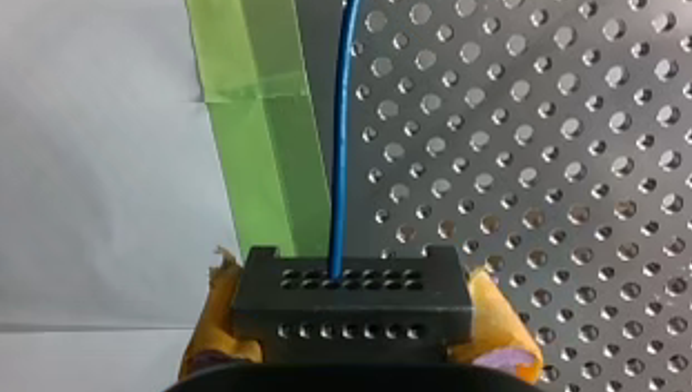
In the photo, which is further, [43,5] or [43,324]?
[43,324]

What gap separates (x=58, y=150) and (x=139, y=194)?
1.84 inches

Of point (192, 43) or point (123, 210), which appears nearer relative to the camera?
point (192, 43)

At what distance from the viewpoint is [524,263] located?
1.054 ft

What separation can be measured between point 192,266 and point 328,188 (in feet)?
0.28

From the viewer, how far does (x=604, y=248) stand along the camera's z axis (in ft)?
1.03

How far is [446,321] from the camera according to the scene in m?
0.11

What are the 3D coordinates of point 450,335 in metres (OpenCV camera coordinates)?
(0.018, 0.024, 0.114)

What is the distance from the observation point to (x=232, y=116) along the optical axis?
0.32 metres

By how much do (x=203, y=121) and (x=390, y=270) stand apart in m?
0.22

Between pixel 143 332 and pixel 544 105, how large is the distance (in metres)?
0.24

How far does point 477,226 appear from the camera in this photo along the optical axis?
1.048 feet

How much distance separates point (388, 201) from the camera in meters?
0.32

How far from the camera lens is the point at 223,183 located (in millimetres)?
331

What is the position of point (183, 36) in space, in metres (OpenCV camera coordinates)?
(-0.076, -0.075, 0.315)

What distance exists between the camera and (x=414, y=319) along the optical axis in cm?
11.3

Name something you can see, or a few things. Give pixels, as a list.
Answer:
- blue cable (346,85)
- black connector (352,288)
